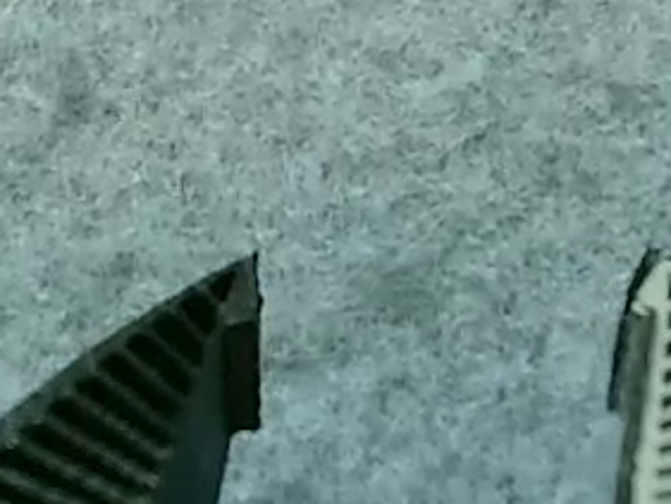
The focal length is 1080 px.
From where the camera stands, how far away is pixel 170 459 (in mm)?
100

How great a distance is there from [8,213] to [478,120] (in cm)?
7.7

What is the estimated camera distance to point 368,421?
15.7cm

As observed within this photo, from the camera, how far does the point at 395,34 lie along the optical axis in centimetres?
16.5

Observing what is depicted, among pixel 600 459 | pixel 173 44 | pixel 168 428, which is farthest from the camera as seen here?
pixel 173 44

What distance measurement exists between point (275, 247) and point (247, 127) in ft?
0.065

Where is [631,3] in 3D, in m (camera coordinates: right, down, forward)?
(0.044, -0.037, 0.158)

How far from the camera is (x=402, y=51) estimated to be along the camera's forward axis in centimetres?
16.5

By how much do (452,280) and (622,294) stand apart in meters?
0.024

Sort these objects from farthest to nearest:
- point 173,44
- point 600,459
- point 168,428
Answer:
point 173,44 → point 600,459 → point 168,428

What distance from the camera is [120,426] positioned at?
101 mm

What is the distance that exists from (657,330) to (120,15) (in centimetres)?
10.5

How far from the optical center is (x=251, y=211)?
0.166 metres

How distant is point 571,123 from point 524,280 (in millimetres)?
24

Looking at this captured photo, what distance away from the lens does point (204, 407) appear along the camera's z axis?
4.38 inches

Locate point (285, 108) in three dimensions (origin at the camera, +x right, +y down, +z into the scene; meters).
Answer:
(-0.008, -0.022, 0.167)

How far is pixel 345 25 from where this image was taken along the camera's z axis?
0.167m

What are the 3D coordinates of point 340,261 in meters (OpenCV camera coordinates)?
(0.001, 0.001, 0.161)

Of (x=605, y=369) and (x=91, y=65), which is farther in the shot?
(x=91, y=65)

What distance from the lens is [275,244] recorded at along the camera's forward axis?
6.44 inches

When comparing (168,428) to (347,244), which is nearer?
(168,428)

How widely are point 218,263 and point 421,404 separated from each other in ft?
0.121

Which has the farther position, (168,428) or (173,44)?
(173,44)
